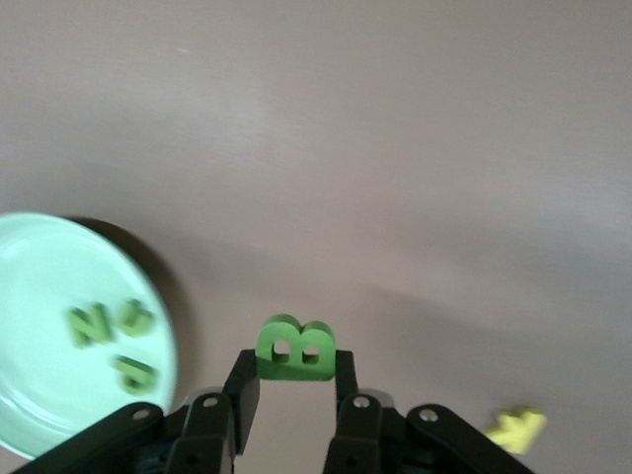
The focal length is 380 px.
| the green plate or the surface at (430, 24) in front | surface at (430, 24) |
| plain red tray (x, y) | no plain red tray in view |
